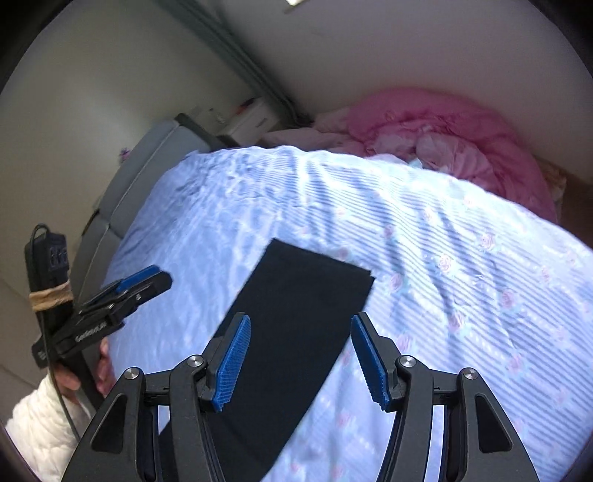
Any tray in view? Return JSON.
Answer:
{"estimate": false}
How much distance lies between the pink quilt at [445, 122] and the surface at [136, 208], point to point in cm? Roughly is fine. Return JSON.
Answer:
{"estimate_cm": 173}
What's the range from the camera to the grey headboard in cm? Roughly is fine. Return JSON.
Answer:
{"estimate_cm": 118}
